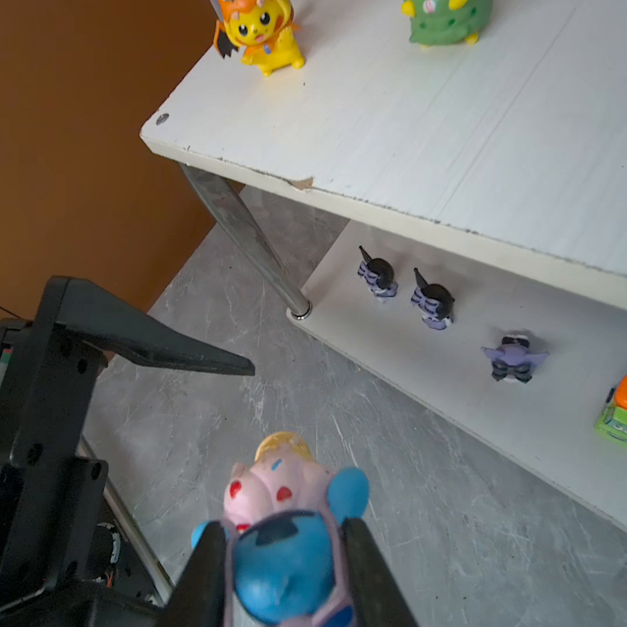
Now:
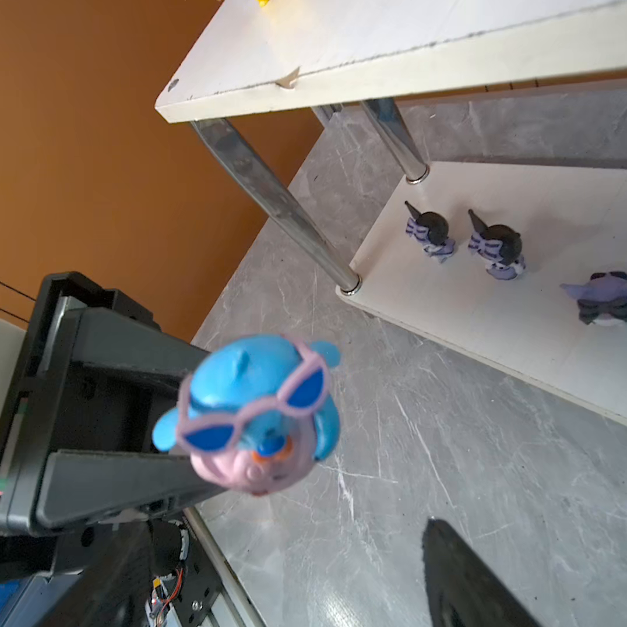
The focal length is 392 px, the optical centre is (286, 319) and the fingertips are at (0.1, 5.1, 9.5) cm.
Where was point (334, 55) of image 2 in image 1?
[348, 184]
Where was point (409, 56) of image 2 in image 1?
[416, 221]
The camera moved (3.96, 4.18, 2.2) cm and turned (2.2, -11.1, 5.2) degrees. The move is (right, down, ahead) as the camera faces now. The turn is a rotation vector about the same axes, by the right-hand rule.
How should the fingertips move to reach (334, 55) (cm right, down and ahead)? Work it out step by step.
In image 1: (348, 184)
Lens distortion: small
Without the rotation = (348, 184) rotated by (-2.2, 11.1, -5.2) degrees = (415, 186)
Parallax in y = 186 − 55 = 131 px
Pixels from centre = 186 − 319 = -133 px
Depth = (focal length × move down − pixels from centre × move ahead) ÷ parallax = (392 × 4.18 − (-133) × 2.2) ÷ 131 = (1638.56 − (-292.6)) ÷ 131 = 1931.16 ÷ 131 = 14.7 cm
Right of the camera ≈ 1.8 cm
Down from the camera ≈ -9.2 cm
From the fingertips = (right, down, depth) − fingertips = (1.8, -9.2, 14.7) − (0.1, 5.1, 9.5) = (1.7, -14.3, 5.2) cm
Would closing now pinch that exact spot? no
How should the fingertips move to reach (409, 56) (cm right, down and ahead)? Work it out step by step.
In image 1: (416, 221)
Lens distortion: small
Without the rotation = (416, 221) rotated by (-2.2, 11.1, -5.2) degrees = (495, 213)
Parallax in y = 213 − 56 = 157 px
Pixels from centre = 213 − 319 = -106 px
Depth = (focal length × move down − pixels from centre × move ahead) ÷ parallax = (392 × 4.18 − (-106) × 2.2) ÷ 157 = (1638.56 − (-233.2)) ÷ 157 = 1871.76 ÷ 157 = 11.9 cm
Right of the camera ≈ 3.8 cm
Down from the camera ≈ -7.4 cm
From the fingertips = (right, down, depth) − fingertips = (3.8, -7.4, 11.9) − (0.1, 5.1, 9.5) = (3.7, -12.5, 2.4) cm
Would closing now pinch that exact spot? no
